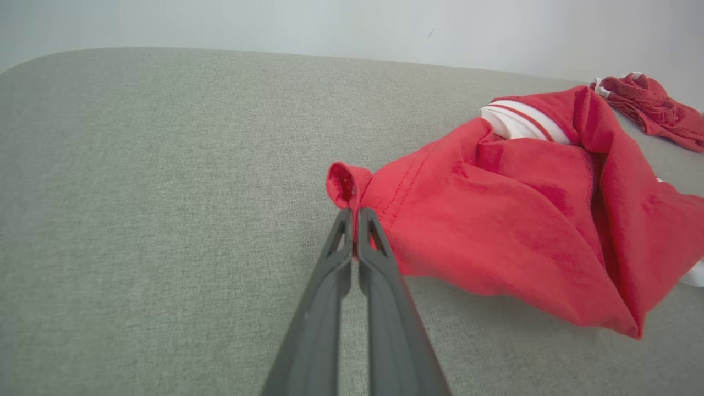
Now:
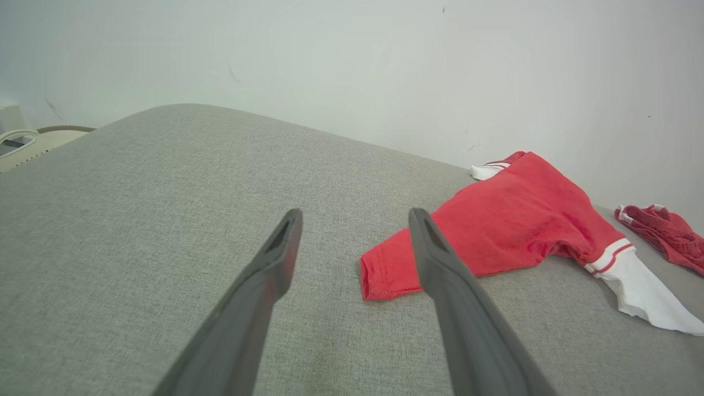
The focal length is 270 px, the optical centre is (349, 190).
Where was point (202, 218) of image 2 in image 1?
[100, 246]
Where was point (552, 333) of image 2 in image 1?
hidden
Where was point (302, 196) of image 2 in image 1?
[233, 166]
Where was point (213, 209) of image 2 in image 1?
[111, 227]
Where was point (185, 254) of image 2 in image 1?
[93, 310]
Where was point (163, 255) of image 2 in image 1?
[62, 321]
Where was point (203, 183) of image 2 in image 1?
[87, 188]
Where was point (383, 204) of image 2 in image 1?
[343, 148]
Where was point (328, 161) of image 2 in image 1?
[258, 101]
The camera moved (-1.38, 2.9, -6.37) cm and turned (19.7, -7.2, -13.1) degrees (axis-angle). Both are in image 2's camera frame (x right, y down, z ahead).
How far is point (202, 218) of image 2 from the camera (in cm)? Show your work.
In image 1: (100, 246)
Lens distortion: too large to triangulate
Depth by eye ≈ 21.2 cm
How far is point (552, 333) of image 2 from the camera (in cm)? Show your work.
In image 1: hidden, so can't triangulate
Depth by eye ≈ 20.3 cm
